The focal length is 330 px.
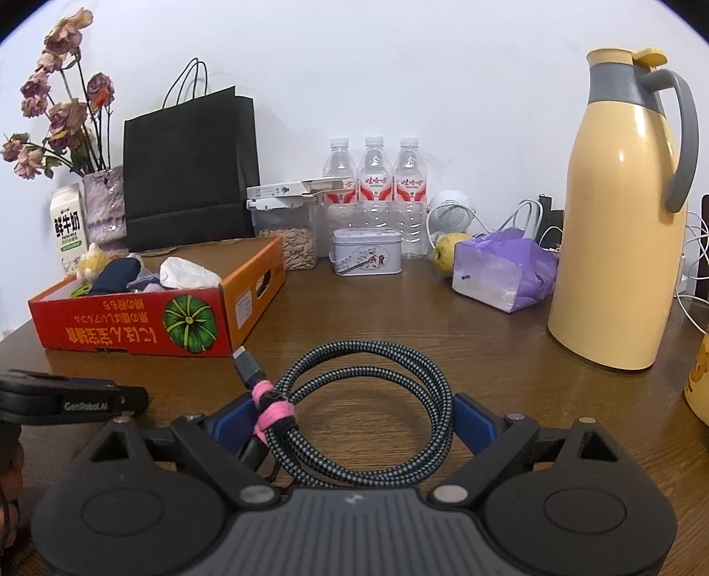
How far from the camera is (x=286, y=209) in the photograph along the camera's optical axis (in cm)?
49.2

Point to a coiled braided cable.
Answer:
(364,408)

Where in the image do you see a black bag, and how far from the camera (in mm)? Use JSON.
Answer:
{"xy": [191, 169], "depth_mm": 455}

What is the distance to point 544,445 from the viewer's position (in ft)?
0.261

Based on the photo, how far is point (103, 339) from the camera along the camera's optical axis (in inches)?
11.16

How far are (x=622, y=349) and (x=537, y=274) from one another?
16.0 centimetres

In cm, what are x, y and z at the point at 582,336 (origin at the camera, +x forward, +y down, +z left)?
(25.6, 1.5, -21.3)

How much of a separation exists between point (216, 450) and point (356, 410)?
0.161m

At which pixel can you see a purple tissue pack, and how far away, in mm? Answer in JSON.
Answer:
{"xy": [505, 275], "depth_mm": 353}

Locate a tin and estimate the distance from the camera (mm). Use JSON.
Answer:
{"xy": [366, 257], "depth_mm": 490}

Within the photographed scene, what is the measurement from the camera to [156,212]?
0.484 m

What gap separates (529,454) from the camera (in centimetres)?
7.7

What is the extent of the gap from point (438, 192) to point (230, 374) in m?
0.496

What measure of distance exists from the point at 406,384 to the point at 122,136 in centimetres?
78.2

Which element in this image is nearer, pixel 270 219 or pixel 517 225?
pixel 270 219

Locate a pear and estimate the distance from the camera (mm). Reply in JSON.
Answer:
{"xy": [446, 257], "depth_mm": 450}

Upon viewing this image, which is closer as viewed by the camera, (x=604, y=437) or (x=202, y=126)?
(x=604, y=437)

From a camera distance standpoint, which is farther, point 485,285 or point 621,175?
point 485,285

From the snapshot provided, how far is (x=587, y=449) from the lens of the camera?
0.072 meters

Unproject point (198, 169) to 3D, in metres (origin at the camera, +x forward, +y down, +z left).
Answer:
(0.455, -0.247, 0.257)

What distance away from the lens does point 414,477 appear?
11.1cm

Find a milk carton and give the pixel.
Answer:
(69, 231)

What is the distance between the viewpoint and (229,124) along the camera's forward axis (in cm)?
42.0
